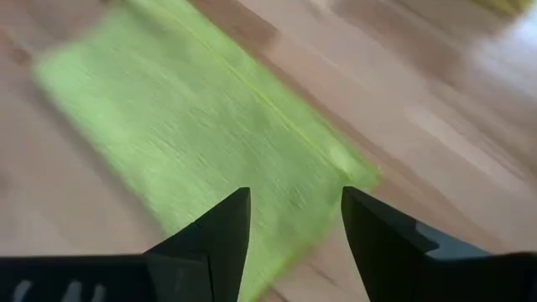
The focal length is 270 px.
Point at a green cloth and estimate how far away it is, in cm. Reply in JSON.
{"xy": [198, 127], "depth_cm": 24.5}
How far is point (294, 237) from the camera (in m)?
0.218
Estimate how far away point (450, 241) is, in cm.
6.5
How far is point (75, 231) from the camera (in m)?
0.234
